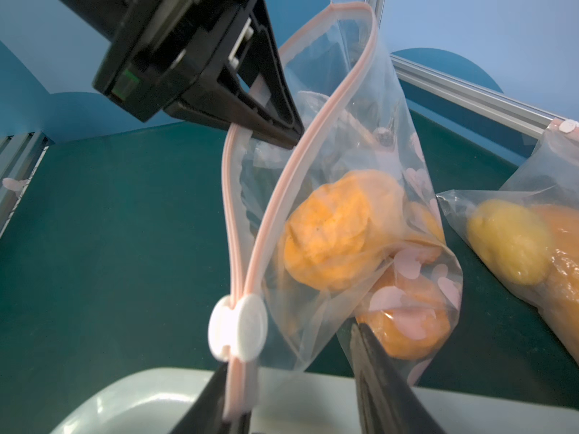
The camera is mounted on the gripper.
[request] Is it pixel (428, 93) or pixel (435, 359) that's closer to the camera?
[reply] pixel (435, 359)
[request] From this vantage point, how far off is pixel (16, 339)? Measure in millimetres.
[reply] 222 millimeters
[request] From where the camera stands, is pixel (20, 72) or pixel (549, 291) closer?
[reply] pixel (549, 291)
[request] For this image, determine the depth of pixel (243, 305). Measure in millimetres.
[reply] 75 millimeters
